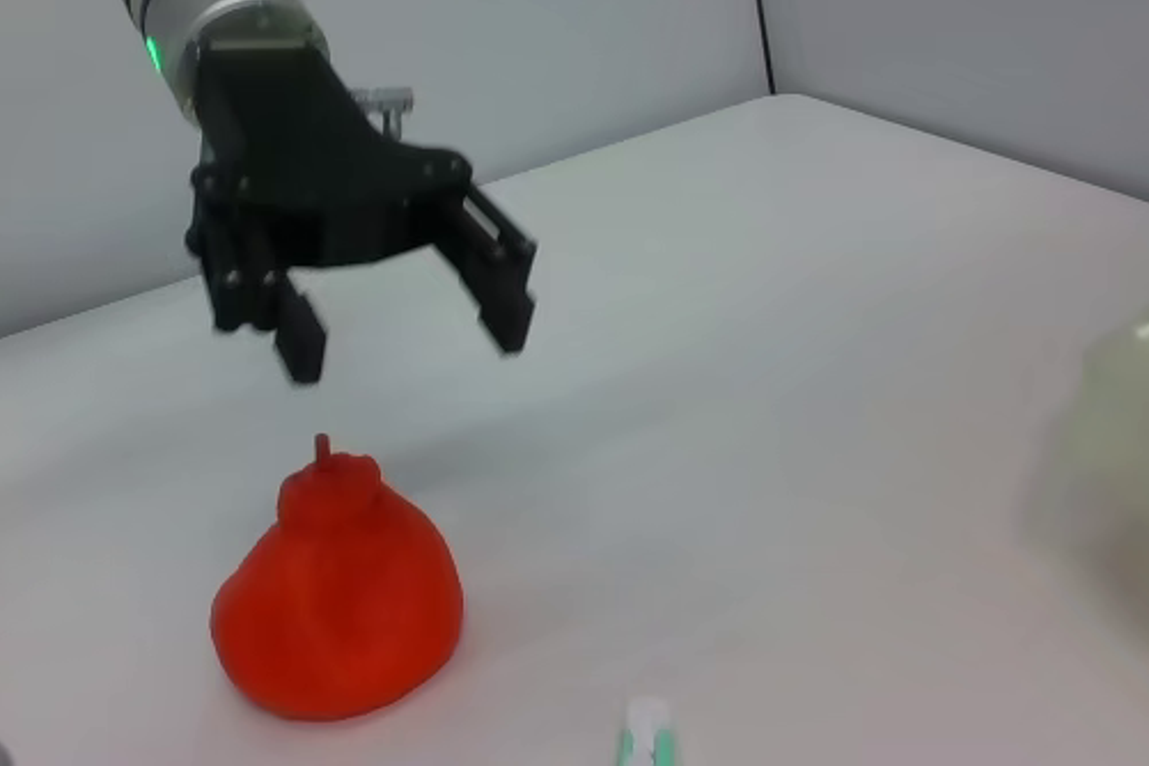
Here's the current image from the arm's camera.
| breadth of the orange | 0.074 m. |
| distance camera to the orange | 0.445 m. |
